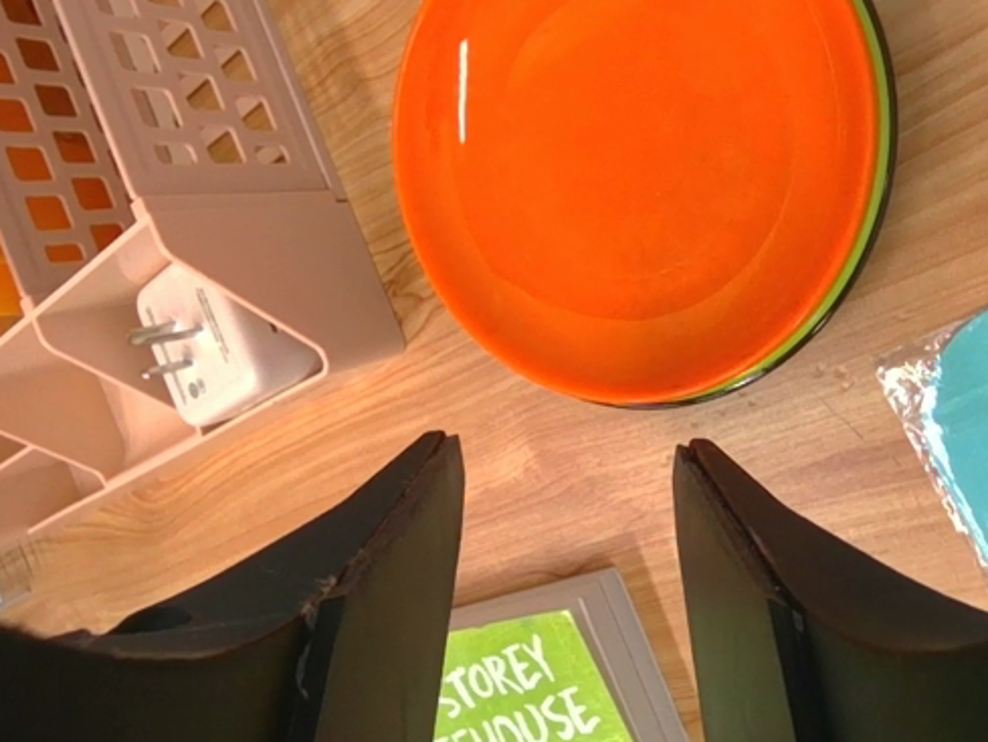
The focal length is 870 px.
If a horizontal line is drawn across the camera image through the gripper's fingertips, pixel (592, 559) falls below it.
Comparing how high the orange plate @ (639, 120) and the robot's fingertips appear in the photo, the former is higher.
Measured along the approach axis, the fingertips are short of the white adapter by 4.1 inches.
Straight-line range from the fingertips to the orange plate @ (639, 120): 5.5 inches.
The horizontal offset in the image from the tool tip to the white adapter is 4.5 inches left.
